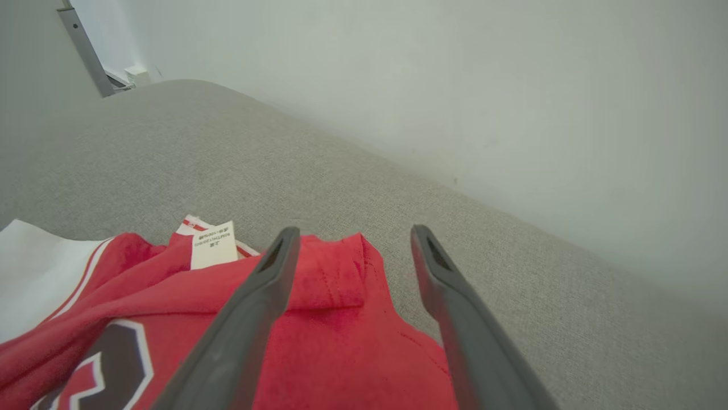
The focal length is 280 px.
Query: distance from camera to the surface at <303, 24>? Reply in plain English.
Result: I'd estimate 19.3 in.
Query: From the camera, how far is the surface at <476, 229>? Reply in plain English.
Result: 10.3 in, roughly.
Query: Who's farther from the camera here, the surface at <455, 363> or the surface at <491, 135>? Reply in plain English.
Result: The surface at <491, 135> sits farther back.
Query: Which object lies further away from the lens, the surface at <420, 68> or the surface at <223, 146>? Reply in plain English.
Result: The surface at <420, 68> is the farther one.
Query: From where this photo was taken, how far away is the surface at <227, 177>? Reply in plain English.
Result: About 11.1 in.
